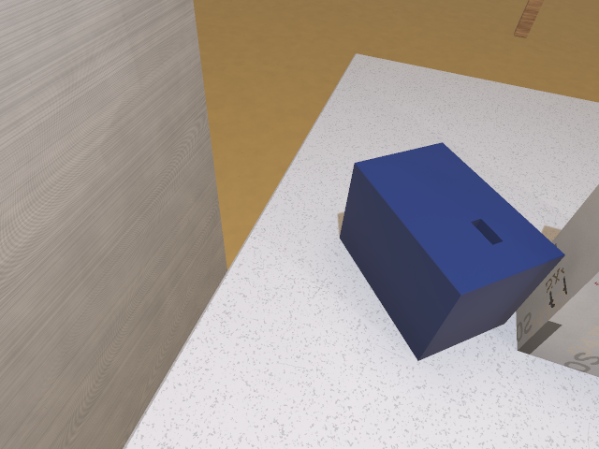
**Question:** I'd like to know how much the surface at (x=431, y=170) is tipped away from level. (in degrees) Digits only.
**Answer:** 0

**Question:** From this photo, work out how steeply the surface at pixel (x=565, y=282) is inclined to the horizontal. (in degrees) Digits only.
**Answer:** 90

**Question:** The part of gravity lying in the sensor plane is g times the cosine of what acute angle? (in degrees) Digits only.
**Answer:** 47

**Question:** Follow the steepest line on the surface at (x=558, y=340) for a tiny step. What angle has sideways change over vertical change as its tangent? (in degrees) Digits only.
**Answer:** 0

